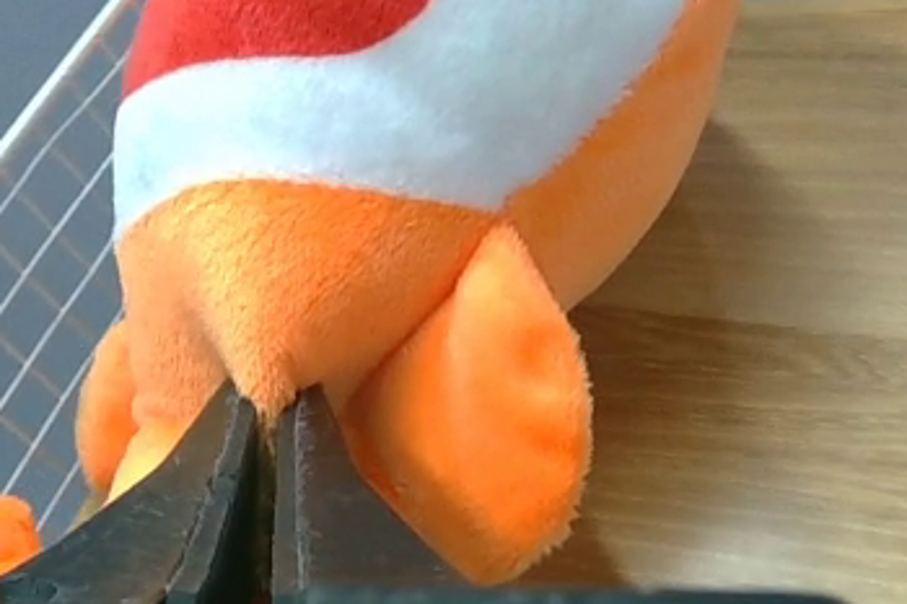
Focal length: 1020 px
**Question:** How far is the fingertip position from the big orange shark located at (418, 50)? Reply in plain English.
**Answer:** About 5.5 centimetres.

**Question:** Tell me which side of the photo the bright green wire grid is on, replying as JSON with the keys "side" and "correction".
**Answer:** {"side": "left", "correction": "The wire grid is white, not bright green."}

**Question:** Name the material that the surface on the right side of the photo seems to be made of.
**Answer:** Wood, or a wood-look finish

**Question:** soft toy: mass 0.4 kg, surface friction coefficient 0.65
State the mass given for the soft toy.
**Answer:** The soft toy's mass is given as 0.4 kg.

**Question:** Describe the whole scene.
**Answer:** A soft orange toy with white and red areas fills much of the view, and dark gripper jaws are pinching its fabric near the bottom. It is on a brown wood-grain surface, with a white wire grid on the left.

